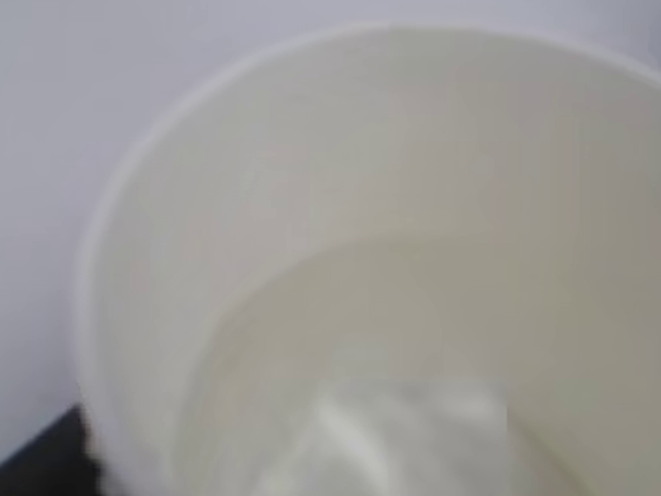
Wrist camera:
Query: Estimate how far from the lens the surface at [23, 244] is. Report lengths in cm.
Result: 19.6 centimeters
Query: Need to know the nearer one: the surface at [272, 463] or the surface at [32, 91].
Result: the surface at [272, 463]
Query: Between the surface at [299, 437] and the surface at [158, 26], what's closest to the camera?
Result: the surface at [299, 437]
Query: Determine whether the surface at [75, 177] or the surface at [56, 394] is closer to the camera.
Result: the surface at [56, 394]
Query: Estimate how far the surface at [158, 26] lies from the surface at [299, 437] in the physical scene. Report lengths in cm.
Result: 13.9 centimeters
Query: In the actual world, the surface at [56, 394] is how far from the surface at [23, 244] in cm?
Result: 4.0 centimeters
